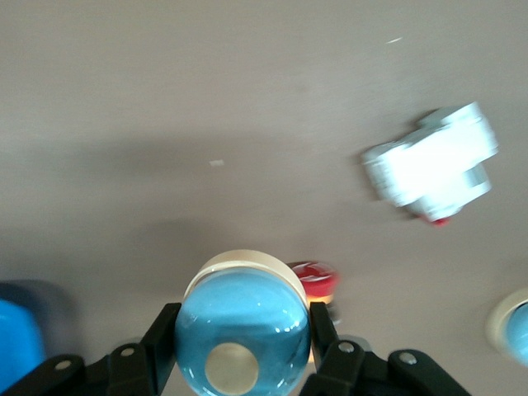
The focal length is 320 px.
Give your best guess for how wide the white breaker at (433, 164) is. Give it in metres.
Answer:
It's about 0.069 m across.
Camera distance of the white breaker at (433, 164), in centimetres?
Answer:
Its depth is about 23.1 cm.
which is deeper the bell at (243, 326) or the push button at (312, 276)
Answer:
The push button is the more distant one.
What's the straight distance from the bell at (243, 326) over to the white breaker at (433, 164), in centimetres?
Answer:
Best guess: 18.4 cm.
